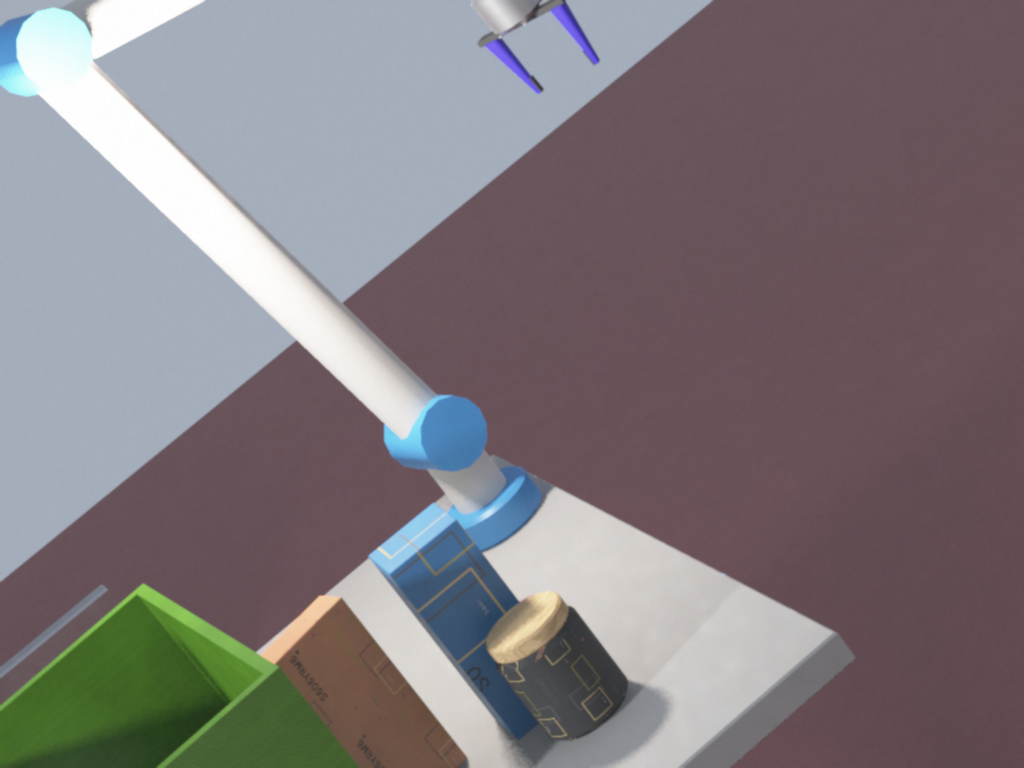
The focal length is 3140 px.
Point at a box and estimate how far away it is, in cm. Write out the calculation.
Pixel: (455, 604)
Endpoints: (440, 649), (512, 592)
Apparent span = √((512 − 440)² + (649 − 592)²) = 92 px
True span ≈ 7.6 cm
Depth = focal length × true span ÷ apparent span = 3140 × 7.6 ÷ 92 = 259.4 cm
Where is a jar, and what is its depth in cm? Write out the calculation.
Pixel: (557, 666)
Endpoints: (513, 608), (601, 725)
Apparent span = √((601 − 513)² + (725 − 608)²) = 146 px
True span ≈ 12.0 cm
Depth = focal length × true span ÷ apparent span = 3140 × 12.0 ÷ 146 = 258.1 cm
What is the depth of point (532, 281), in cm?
657.3
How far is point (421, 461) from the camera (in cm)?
297.7
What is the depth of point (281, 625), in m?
5.812
